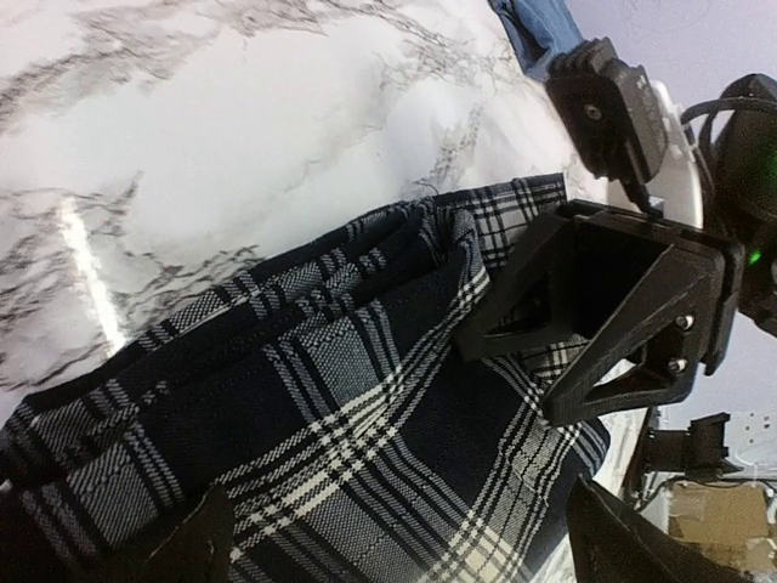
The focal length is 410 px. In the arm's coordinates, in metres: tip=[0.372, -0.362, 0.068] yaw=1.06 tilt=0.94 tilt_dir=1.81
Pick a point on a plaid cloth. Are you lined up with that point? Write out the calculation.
Plaid cloth: at (308, 389)
Going straight down, the gripper lands at: (319, 483)
Offset right in the picture ≈ -0.003 m
Offset up in the picture ≈ 0.030 m
Picture right, in the arm's axes = (cos(yaw), sin(yaw)) = (cos(1.06), sin(1.06)) = (0.489, 0.872)
Picture up, in the arm's axes = (-sin(yaw), cos(yaw)) = (-0.872, 0.489)
Move = offset right × picture right + offset up × picture up = -0.003 × (0.489, 0.872) + 0.030 × (-0.872, 0.489) = (-0.028, 0.012) m
Goal = tip + move = (0.372, -0.362) + (-0.028, 0.012) = (0.344, -0.350) m
Length of the move = √((-0.028)² + 0.012²) = 0.030 m
Lined up (within 0.02 m)? 0.030 ≥ 0.02, so no
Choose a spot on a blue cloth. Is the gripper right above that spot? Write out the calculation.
Blue cloth: at (540, 27)
Going straight down, the gripper lands at: (319, 483)
Offset right in the picture ≈ 0.217 m
Offset up in the picture ≈ 0.335 m
Picture right, in the arm's axes = (cos(yaw), sin(yaw)) = (cos(1.06), sin(1.06)) = (0.489, 0.872)
Picture up, in the arm's axes = (-sin(yaw), cos(yaw)) = (-0.872, 0.489)
Move = offset right × picture right + offset up × picture up = 0.217 × (0.489, 0.872) + 0.335 × (-0.872, 0.489) = (-0.186, 0.353) m
Goal = tip + move = (0.372, -0.362) + (-0.186, 0.353) = (0.186, -0.009) m
Length of the move = √((-0.186)² + 0.353²) = 0.399 m
Lined up (within 0.02 m)? 0.399 ≥ 0.02, so no
